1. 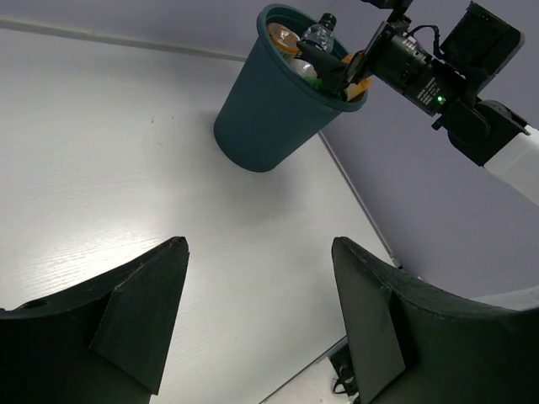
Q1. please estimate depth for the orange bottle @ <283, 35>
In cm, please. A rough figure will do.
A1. 51 cm

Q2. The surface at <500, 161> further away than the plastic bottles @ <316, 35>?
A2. nope

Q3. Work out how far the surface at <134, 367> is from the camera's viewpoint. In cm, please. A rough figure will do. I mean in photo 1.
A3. 9 cm

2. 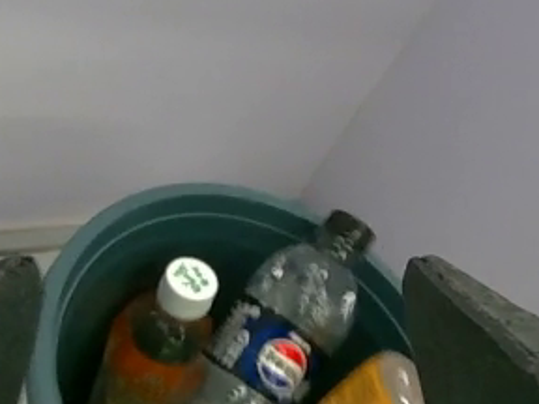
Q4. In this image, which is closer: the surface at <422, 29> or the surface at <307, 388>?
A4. the surface at <307, 388>

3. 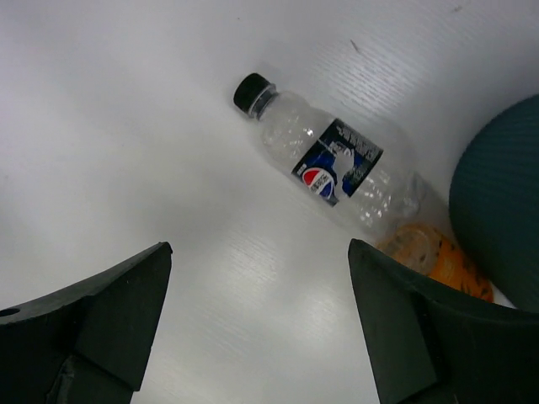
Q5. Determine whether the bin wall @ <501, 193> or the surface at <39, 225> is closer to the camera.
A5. the bin wall @ <501, 193>

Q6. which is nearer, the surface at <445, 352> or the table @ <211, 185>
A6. the surface at <445, 352>

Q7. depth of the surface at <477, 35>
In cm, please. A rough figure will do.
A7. 25 cm

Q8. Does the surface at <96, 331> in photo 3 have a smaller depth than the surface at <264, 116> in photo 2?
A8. yep

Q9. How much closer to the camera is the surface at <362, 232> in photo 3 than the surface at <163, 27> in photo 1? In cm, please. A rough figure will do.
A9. 41 cm

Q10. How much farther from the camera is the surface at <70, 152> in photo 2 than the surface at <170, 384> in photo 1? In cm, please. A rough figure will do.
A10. 19 cm

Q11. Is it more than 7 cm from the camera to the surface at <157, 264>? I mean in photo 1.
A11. yep

